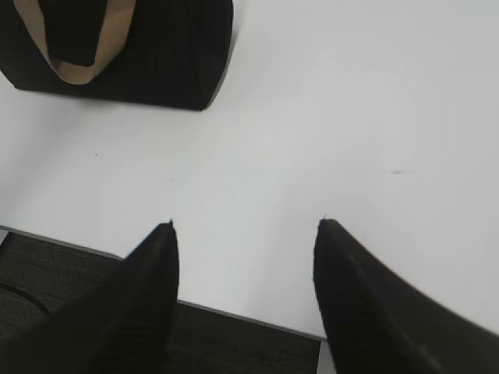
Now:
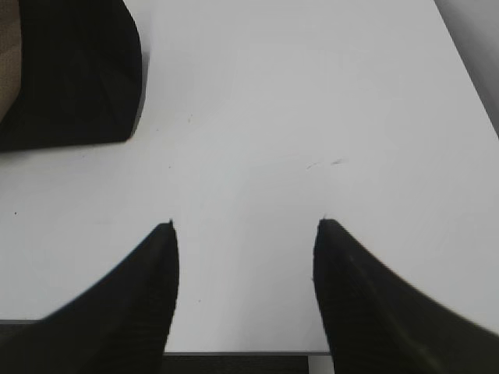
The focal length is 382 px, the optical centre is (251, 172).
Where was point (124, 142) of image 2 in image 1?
[200, 112]
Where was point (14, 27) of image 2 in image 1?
out of view
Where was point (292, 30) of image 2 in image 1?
[382, 33]
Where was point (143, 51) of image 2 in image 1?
[235, 26]
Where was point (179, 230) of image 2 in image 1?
[234, 203]
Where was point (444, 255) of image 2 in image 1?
[485, 289]
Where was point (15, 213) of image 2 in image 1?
[97, 155]
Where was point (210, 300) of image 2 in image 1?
[250, 273]
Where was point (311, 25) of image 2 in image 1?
[403, 31]
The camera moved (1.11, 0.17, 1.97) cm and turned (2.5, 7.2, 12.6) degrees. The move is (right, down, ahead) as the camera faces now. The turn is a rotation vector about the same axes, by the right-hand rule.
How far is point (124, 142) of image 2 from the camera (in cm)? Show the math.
Same point in image 1: (200, 112)
Lens distortion: small
With the camera's turn undone = (200, 112) rotated by (-2.5, -7.2, -12.6) degrees = (140, 146)
Shift in x = 140 - 124 = 16 px
Pixels from centre = 140 - 251 = -111 px
Depth = (focal length * move right - pixels from centre * move ahead) / shift = (382 * 1.11 - (-111) * 1.97) / 16 = (424.02 - (-218.67)) / 16 = 642.69 / 16 = 40.2 cm
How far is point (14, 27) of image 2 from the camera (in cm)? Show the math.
Same point in image 1: out of view, so can't triangulate
Depth by eye: about 30.6 cm
